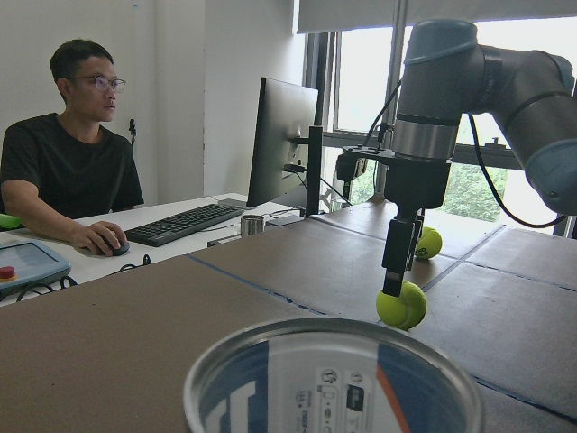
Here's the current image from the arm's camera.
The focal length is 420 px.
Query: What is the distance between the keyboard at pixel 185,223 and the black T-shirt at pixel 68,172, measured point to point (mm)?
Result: About 447 millimeters
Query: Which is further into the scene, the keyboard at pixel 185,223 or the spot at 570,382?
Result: The keyboard at pixel 185,223
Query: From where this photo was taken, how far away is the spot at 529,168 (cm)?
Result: About 44.8 centimeters
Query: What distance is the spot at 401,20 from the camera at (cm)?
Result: About 122.9 centimeters
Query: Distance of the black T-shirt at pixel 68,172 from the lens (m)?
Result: About 1.371 meters
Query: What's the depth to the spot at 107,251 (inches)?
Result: About 41.2 inches
